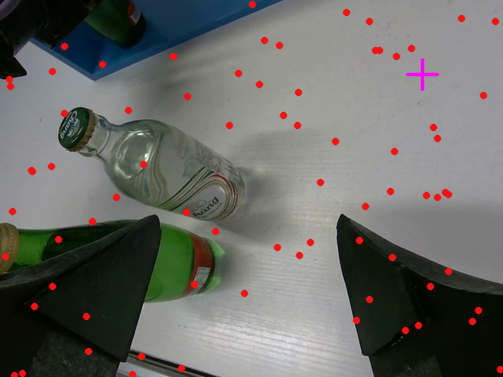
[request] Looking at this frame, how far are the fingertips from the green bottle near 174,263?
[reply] 131 mm.
